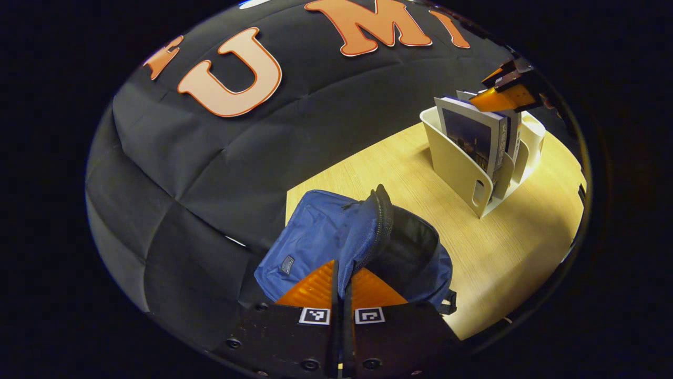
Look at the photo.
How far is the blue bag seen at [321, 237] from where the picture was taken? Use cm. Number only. 37.7
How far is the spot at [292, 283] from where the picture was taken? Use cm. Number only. 30.3
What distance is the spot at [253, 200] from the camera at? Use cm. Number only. 64.2
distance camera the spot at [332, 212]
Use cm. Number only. 40.7
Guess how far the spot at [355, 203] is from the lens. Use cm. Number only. 39.1
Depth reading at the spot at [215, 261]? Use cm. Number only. 46.2
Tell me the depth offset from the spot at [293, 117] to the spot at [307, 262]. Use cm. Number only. -13.3
